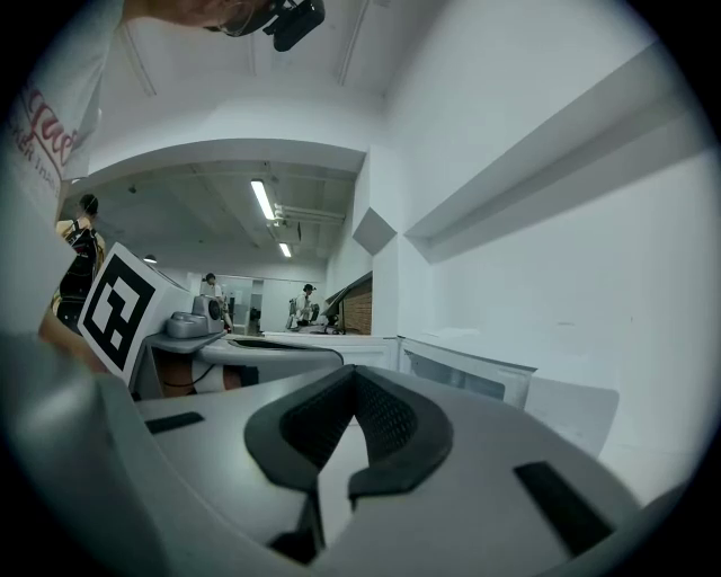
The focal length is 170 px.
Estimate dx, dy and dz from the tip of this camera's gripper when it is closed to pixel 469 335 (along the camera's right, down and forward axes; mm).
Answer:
(314, 93, 302)

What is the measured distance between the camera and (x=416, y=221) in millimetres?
755

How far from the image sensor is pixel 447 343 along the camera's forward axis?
1.055 feet

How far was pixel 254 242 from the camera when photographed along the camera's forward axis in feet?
15.35

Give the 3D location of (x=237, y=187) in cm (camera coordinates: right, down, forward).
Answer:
(-245.1, -192.8, 274.8)

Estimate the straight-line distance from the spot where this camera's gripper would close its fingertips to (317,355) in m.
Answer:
0.03

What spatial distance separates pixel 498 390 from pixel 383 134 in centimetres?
171.7

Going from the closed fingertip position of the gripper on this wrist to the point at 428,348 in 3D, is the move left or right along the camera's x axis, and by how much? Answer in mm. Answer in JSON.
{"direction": "right", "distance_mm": 159}

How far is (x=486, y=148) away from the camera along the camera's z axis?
355mm

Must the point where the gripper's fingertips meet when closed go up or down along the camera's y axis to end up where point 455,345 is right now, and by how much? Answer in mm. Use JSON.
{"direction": "down", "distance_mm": 70}

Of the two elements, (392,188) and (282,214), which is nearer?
(392,188)

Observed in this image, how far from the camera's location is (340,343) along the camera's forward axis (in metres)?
0.42

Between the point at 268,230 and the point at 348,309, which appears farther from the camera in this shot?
the point at 268,230

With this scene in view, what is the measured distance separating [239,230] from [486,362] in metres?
5.76

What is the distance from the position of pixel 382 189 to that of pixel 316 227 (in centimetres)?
362.8

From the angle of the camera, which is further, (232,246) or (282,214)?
(232,246)

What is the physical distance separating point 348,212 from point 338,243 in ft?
3.17

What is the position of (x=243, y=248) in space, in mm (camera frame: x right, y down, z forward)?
(-3535, -1057, 4634)

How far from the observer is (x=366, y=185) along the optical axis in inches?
37.82

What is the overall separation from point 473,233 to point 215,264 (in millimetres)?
6156

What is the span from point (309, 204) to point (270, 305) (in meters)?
3.13

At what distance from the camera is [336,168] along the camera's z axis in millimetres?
1197

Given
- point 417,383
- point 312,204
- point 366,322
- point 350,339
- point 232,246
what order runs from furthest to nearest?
point 232,246, point 312,204, point 366,322, point 350,339, point 417,383

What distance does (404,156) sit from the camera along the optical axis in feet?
2.87

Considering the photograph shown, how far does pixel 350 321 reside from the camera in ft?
9.28

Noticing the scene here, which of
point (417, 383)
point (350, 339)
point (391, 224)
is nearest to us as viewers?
point (417, 383)

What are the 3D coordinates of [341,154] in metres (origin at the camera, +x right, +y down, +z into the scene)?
(-0.117, -0.934, 1.067)
